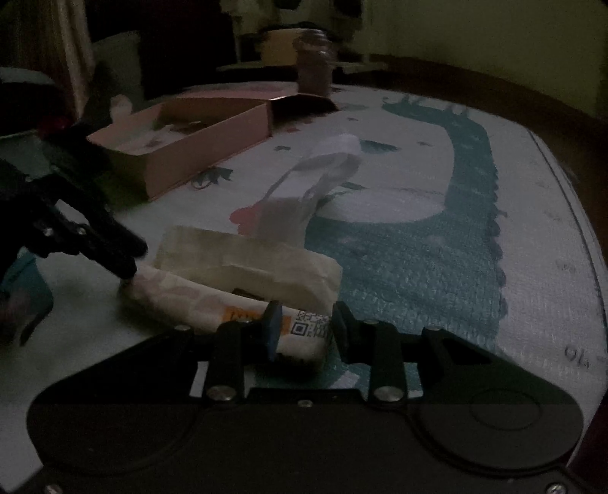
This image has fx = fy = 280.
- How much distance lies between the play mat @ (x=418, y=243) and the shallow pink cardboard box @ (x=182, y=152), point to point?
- about 0.287 m
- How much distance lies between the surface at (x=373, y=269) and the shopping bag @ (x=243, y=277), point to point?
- about 0.096 m
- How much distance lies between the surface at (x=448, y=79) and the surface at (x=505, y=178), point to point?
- about 1.174 m
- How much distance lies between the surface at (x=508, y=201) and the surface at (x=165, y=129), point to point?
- about 0.652 m
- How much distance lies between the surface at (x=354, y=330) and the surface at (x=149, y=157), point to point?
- about 0.300 m
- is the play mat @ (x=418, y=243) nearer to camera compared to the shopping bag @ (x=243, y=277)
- nope
